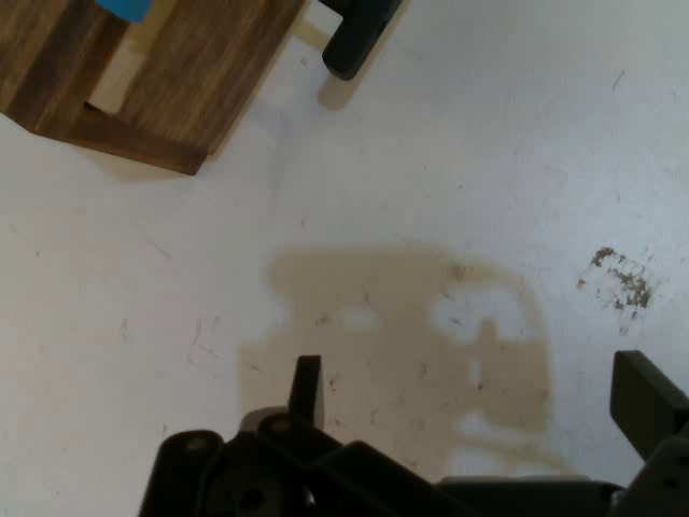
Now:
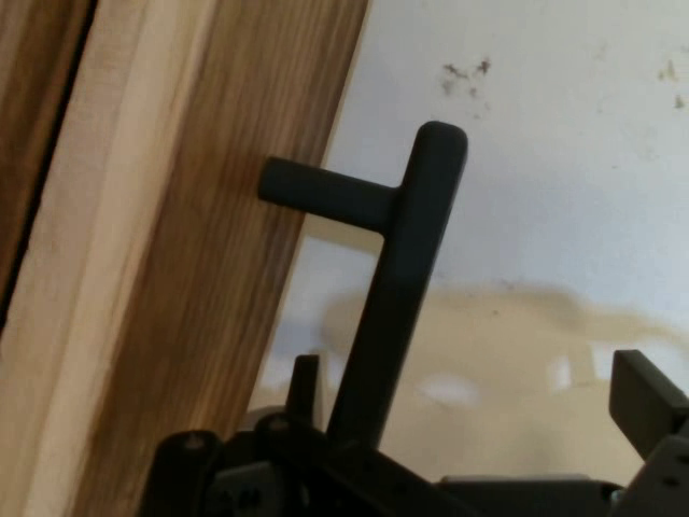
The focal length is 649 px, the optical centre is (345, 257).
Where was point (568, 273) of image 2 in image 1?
out of view
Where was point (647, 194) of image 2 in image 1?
out of view
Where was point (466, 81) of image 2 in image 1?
out of view
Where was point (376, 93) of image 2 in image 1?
out of view
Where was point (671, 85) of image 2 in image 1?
out of view
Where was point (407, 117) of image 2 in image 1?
out of view
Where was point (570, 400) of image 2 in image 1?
out of view
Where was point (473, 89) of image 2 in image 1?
out of view
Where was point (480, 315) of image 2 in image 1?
out of view
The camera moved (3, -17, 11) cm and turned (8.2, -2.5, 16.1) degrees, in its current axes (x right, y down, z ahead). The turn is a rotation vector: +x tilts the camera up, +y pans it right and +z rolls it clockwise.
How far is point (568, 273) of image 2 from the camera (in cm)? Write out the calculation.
In image 1: out of view, so can't triangulate
Depth ≈ 23.6 cm
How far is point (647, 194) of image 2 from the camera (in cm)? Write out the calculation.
In image 1: out of view, so can't triangulate
Depth ≈ 23.1 cm
